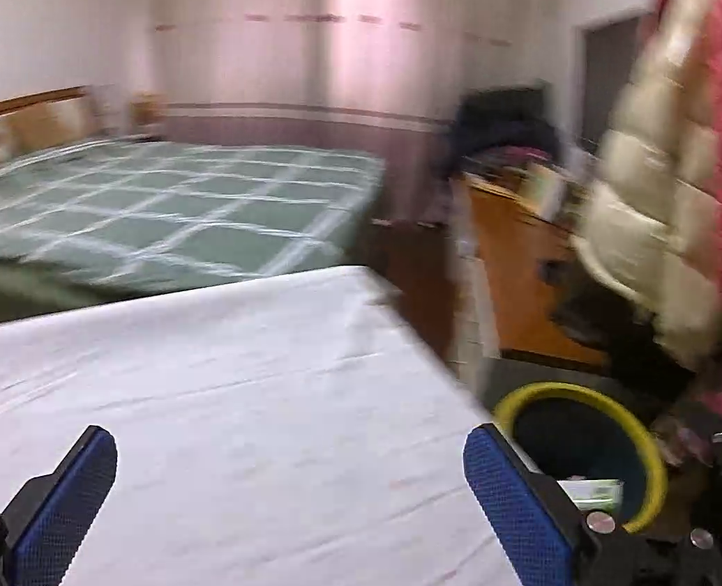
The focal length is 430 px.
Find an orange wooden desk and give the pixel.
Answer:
(520,267)

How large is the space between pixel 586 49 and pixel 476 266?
46.82 inches

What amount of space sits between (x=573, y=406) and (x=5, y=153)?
9.183 feet

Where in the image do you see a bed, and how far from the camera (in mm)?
(164, 211), 1300 mm

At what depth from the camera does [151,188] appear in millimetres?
1561

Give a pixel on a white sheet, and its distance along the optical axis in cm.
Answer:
[185, 413], 33.8 cm

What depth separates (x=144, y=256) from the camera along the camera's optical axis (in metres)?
0.977

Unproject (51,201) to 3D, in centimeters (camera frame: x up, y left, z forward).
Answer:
(40.3, 124.2, 139.8)

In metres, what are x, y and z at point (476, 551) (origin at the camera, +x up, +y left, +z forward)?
(-0.180, -0.091, 0.259)

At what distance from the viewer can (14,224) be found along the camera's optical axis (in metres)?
1.149

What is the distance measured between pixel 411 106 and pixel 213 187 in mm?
1763

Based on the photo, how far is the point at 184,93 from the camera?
2.950 m

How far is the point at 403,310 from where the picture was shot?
214.1cm

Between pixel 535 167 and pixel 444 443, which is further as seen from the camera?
pixel 535 167

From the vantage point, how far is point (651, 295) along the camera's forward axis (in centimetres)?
49.0

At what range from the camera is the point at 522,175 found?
6.024ft

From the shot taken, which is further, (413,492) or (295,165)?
(295,165)

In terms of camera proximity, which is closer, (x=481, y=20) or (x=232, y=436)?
(x=232, y=436)

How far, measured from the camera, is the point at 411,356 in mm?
455

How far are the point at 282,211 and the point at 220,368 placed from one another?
1026mm
